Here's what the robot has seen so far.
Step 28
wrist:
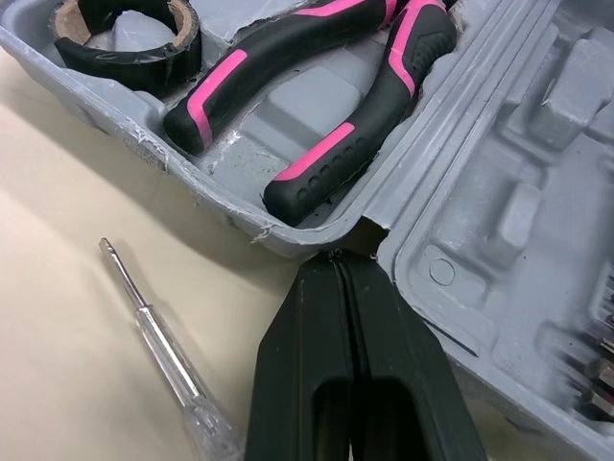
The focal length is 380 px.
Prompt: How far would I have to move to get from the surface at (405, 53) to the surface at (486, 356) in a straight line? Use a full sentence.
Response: As the crow flies, the surface at (405, 53) to the surface at (486, 356) is 8.8 cm.

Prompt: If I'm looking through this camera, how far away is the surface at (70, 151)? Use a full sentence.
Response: In camera coordinates, the surface at (70, 151) has a depth of 11.3 cm.

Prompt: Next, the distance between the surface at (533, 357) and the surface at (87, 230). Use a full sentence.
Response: The surface at (533, 357) and the surface at (87, 230) are 12.6 cm apart.

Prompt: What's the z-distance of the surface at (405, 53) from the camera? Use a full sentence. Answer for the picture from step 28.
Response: The camera sees the surface at (405, 53) at a depth of 11.3 cm.

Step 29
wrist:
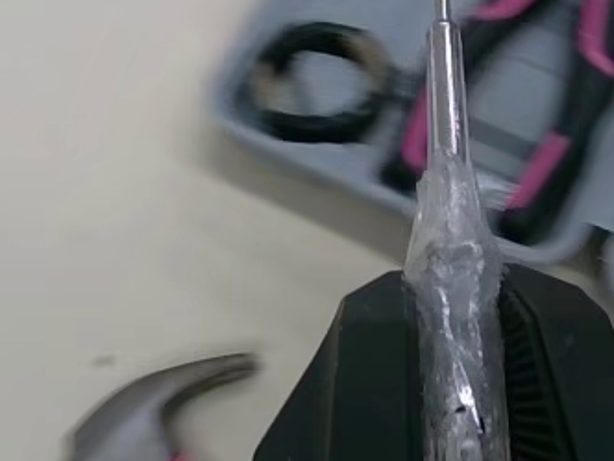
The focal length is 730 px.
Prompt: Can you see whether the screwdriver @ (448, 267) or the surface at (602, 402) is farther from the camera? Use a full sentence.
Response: Ranking the screwdriver @ (448, 267) and the surface at (602, 402) by depth, the farther comes out as the screwdriver @ (448, 267).

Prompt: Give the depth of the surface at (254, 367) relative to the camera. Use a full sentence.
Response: The distance between the lens and the surface at (254, 367) is 21.1 cm.

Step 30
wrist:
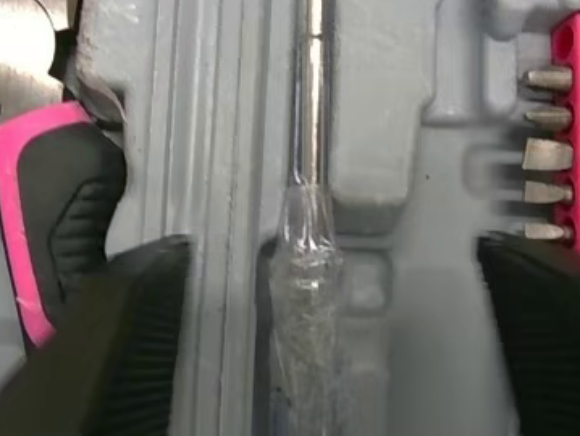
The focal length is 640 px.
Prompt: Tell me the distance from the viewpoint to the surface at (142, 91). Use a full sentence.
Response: Looking through the camera, the surface at (142, 91) is about 11.5 cm away.

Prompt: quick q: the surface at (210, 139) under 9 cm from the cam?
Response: nope

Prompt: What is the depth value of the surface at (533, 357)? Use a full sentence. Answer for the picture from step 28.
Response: The surface at (533, 357) lies at roughly 9.7 cm from the camera.

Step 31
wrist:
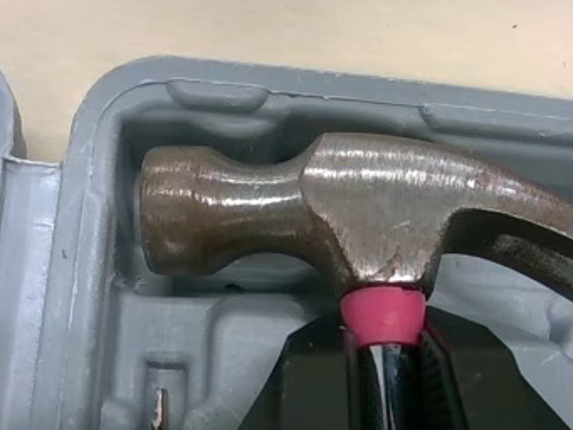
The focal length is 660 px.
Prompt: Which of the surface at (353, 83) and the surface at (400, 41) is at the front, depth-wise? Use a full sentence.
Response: When the surface at (353, 83) and the surface at (400, 41) are compared by distance to the camera, the closer is the surface at (353, 83).

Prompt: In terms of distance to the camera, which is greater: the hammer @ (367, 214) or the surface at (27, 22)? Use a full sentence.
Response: Measured from the camera, the farther of the hammer @ (367, 214) and the surface at (27, 22) is the surface at (27, 22).

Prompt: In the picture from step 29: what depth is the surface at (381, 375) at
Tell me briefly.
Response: The surface at (381, 375) is at a depth of 7.3 cm.

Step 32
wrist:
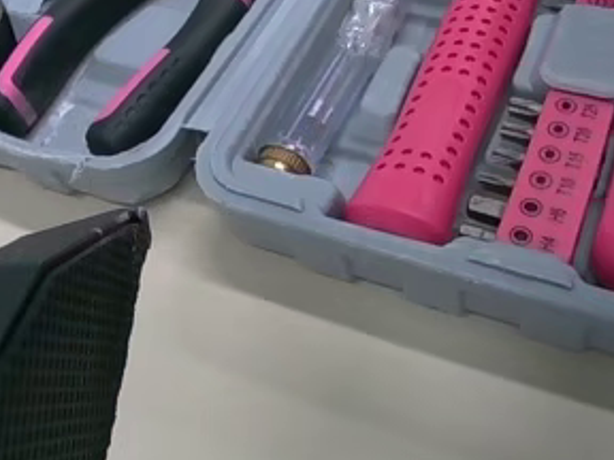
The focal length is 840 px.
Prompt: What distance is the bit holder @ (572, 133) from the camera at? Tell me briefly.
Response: The depth at the bit holder @ (572, 133) is 18.6 cm.

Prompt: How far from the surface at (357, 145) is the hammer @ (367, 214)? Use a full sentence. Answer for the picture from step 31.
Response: The surface at (357, 145) lies at a distance from the hammer @ (367, 214) of about 1.1 cm.

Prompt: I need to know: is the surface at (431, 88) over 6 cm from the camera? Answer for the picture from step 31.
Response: yep

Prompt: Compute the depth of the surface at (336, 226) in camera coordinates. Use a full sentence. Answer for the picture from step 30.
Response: The estimated depth of the surface at (336, 226) from the camera is 12.1 cm.

